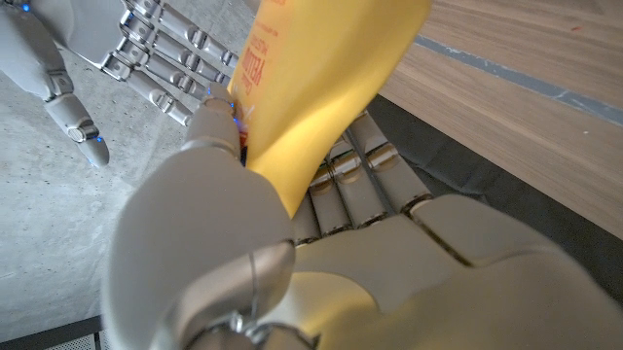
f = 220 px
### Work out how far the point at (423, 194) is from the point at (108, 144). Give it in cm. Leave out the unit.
95.5

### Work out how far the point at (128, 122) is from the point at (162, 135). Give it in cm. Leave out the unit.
10.5

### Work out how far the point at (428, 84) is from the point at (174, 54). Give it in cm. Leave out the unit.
32.8

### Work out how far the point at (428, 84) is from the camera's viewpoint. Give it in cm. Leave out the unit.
31.8

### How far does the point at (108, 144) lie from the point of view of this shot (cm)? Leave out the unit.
71.9

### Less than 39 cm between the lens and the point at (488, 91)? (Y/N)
Y

